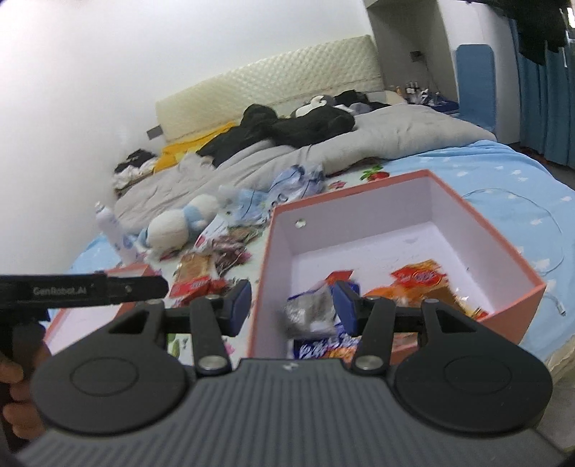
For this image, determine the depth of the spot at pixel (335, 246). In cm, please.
About 52cm from the camera.

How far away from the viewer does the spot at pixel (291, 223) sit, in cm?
Depth: 51cm.

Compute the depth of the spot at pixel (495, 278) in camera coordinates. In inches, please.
Roughly 10in from the viewpoint.

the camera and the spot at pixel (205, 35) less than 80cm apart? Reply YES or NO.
NO

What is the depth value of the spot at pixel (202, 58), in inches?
Looks like 69in.

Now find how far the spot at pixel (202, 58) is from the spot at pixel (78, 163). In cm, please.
Straight line: 126cm.

